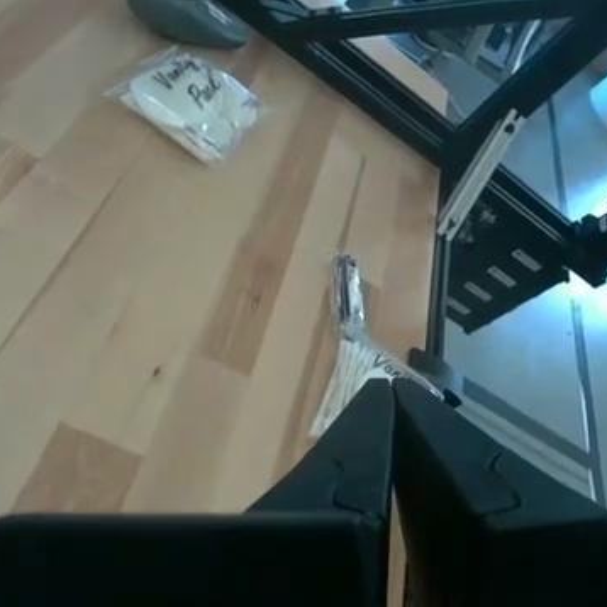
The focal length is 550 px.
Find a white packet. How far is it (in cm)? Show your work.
Position in the image: (183, 95)
Edge pixels: (141, 66), (241, 135)
Apparent span = √((241 − 141)² + (135 − 66)²) = 121 px
True span ≈ 8.8 cm
Distance from the camera = focal length × true span ÷ apparent span = 550 × 8.8 ÷ 121 = 40.0 cm
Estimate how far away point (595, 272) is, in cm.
72.3
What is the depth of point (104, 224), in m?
0.348
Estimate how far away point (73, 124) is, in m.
0.370
